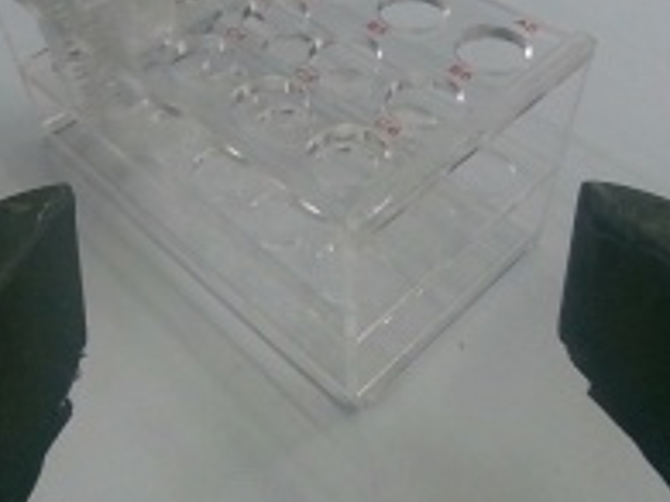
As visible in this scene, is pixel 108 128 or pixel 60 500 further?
pixel 108 128

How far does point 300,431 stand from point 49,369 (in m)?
0.110

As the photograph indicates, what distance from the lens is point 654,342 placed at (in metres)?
0.090

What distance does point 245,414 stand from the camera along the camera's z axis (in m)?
0.192

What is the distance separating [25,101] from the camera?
270mm

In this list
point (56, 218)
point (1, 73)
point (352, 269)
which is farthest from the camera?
point (1, 73)

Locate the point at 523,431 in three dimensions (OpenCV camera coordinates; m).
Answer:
(0.046, 0.045, 0.190)

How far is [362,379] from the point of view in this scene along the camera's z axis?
0.193 m

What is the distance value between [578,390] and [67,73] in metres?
0.167

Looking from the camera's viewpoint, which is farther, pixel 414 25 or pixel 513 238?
pixel 513 238

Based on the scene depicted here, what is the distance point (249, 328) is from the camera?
8.19 inches

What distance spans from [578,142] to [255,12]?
12.2 cm

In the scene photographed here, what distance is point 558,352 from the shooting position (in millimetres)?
204

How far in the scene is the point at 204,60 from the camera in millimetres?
174

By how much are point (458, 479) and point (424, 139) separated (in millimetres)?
83

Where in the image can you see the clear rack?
[300,153]

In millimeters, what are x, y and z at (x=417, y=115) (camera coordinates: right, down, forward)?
(17, -29, 159)

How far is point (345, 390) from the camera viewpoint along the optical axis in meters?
0.193
